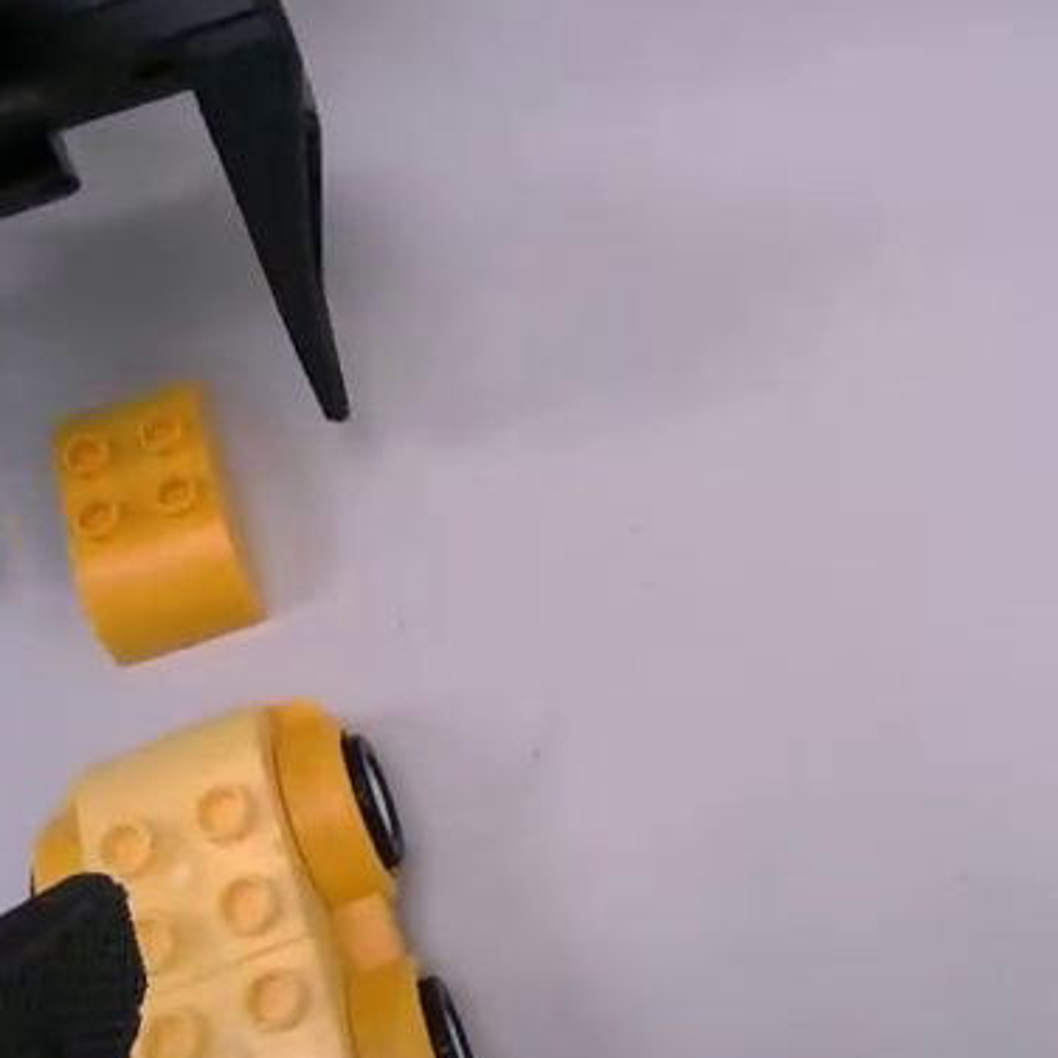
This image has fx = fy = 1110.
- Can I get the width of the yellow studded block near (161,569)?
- 1.3in
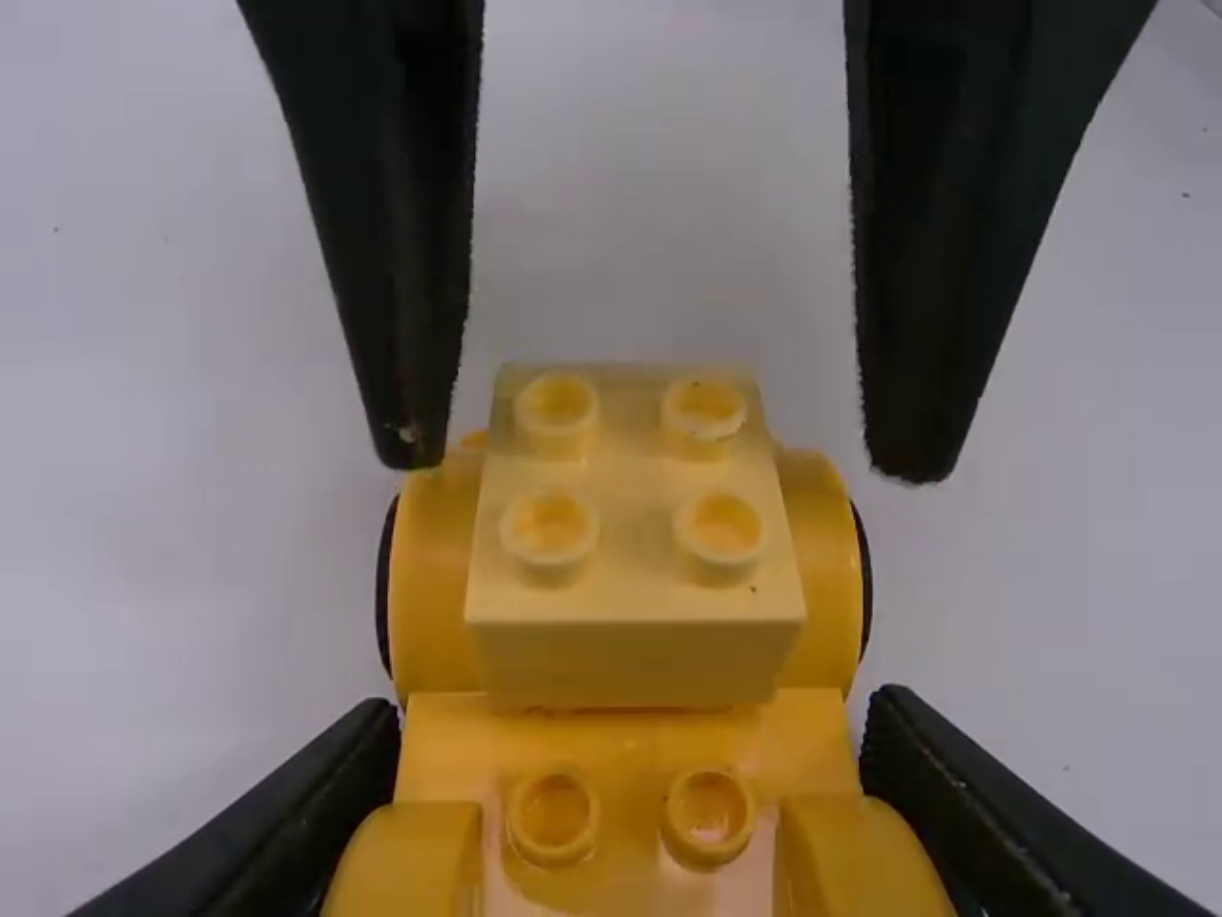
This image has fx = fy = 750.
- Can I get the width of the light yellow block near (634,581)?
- 1.3in
